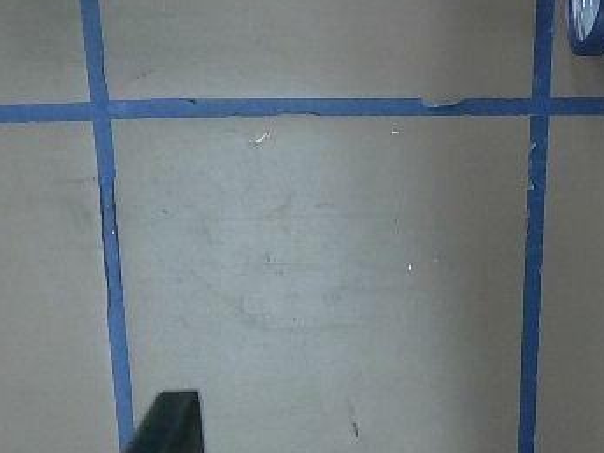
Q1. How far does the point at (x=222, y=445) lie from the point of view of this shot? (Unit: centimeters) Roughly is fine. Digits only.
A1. 50

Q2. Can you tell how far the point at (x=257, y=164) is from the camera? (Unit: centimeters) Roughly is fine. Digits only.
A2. 45

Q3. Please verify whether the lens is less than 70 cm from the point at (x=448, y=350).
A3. yes

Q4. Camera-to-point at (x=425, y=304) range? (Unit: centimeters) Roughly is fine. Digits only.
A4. 46

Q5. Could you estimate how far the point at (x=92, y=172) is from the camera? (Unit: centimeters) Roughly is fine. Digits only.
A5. 46

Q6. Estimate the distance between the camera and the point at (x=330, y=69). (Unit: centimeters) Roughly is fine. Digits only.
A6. 43

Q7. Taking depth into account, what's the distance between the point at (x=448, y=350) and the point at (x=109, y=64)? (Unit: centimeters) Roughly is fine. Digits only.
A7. 24

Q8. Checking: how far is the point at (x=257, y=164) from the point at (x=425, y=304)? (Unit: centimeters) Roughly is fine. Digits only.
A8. 12

